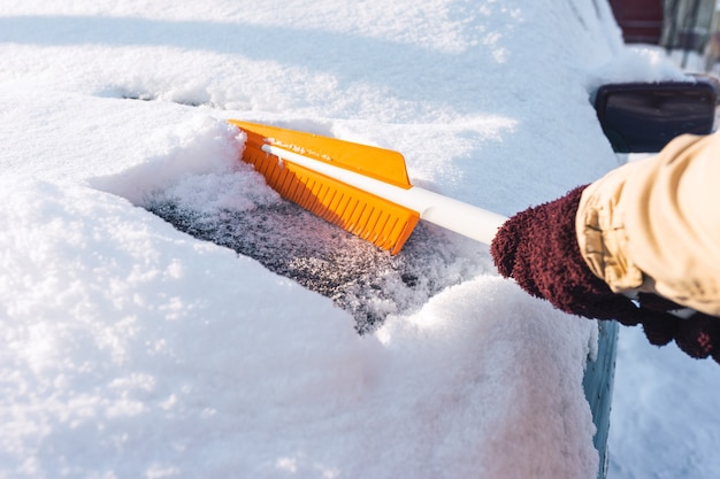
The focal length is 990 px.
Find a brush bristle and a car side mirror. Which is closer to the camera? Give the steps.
Brush bristle: pixel (335, 200), depth ≈ 130.7 cm
Car side mirror: pixel (655, 113), depth ≈ 158.7 cm
Depths: 130.7 < 158.7
Closer: brush bristle
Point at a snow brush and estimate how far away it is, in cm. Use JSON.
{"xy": [355, 186], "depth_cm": 130.8}
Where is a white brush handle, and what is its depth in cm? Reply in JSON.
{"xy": [410, 198], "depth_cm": 124.5}
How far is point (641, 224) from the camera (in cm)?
87.2
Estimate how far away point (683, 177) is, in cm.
85.8
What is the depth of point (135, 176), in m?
1.267
